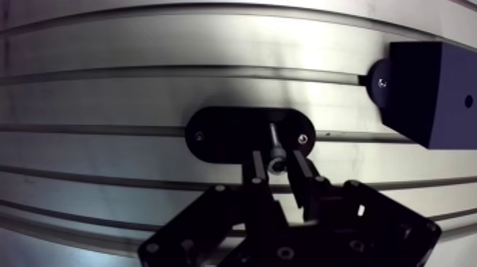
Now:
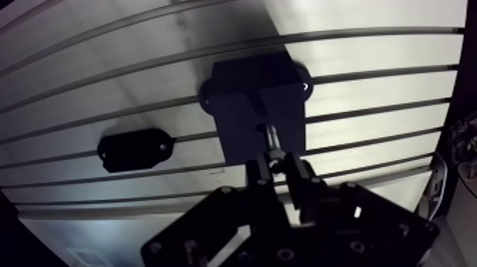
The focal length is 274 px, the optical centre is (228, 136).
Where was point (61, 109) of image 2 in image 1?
[153, 40]
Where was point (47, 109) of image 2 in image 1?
[127, 34]
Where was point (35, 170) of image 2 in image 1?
[41, 145]
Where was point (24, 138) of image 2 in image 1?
[52, 81]
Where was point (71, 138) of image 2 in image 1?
[142, 95]
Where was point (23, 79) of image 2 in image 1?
out of view
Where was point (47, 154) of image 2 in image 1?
[80, 117]
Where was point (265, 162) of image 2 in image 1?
on the gripper
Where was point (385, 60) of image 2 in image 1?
out of view
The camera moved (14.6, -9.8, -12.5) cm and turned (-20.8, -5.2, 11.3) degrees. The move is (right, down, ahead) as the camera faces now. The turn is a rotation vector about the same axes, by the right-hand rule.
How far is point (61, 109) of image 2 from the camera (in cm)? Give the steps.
Same point in image 1: (153, 40)
Lens distortion: too large to triangulate
Estimated depth ≈ 29.3 cm
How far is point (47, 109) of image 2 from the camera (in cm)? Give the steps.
Same point in image 1: (127, 34)
Lens distortion: too large to triangulate
Estimated depth ≈ 29.1 cm
